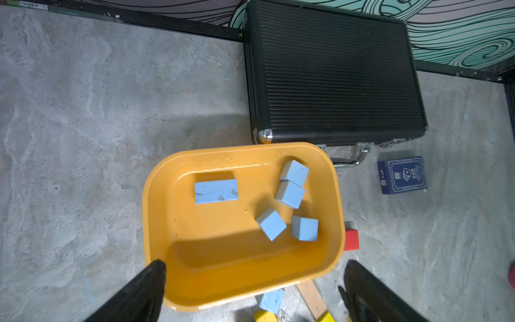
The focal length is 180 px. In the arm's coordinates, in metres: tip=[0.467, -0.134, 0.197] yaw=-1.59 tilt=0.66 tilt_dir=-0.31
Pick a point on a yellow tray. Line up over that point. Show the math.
Yellow tray: at (148, 201)
Spot straight below the gripper: (228, 219)
Offset right in the image ≈ -0.093 m
Offset up in the image ≈ 0.028 m
Image right, in the arm's axes = (cos(yaw), sin(yaw)) = (cos(-1.59), sin(-1.59)) = (-0.019, -1.000)
Image up, in the arm's axes = (-sin(yaw), cos(yaw)) = (1.000, -0.019)
Move = offset right × image right + offset up × image up = -0.093 × (-0.019, -1.000) + 0.028 × (1.000, -0.019) = (0.030, 0.092) m
New position = tip + move = (0.467, -0.134) + (0.030, 0.092) = (0.497, -0.042) m
Distance to move = √(0.030² + 0.092²) = 0.097 m
Lined up already (within 0.02 m)? 0.097 ≥ 0.02, so no
